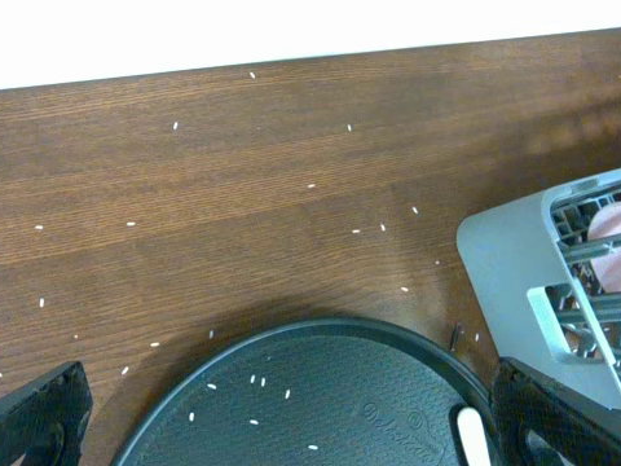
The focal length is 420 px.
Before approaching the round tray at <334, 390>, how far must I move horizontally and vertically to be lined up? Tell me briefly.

Roughly 0.034 m right and 0.196 m down.

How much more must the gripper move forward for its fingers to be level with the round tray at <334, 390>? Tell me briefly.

Close to 0.183 m.

